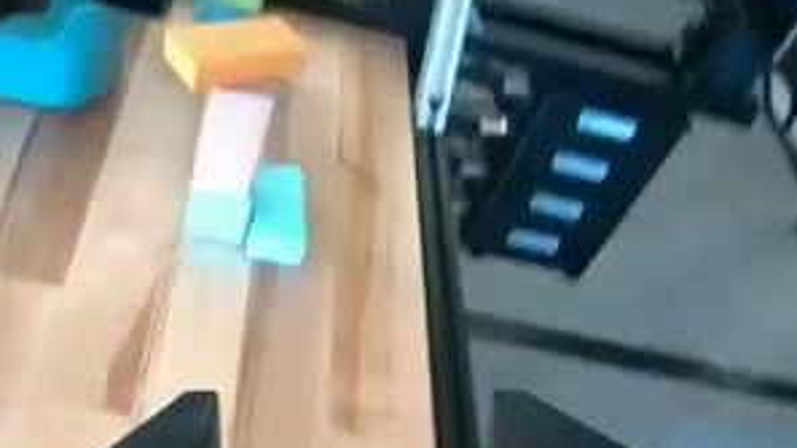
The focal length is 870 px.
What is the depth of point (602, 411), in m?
1.67
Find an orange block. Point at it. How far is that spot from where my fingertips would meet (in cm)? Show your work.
Where the fingertips would meet: at (365, 435), depth ~ 11.0 cm
Orange block: at (229, 52), depth ~ 38.9 cm
Forward = object depth - fingertip depth = 38.9 - 11.0 = 27.9 cm
Right of the fingertips ~ -3.5 cm
Down from the fingertips ~ -12.2 cm
Straight-line distance = sqrt(forward**2 + right**2 + down**2) = sqrt(27.9**2 + (-3.5)**2 + (-12.2)**2) = 30.7 cm
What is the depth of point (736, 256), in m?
2.14
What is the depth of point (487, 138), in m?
0.70
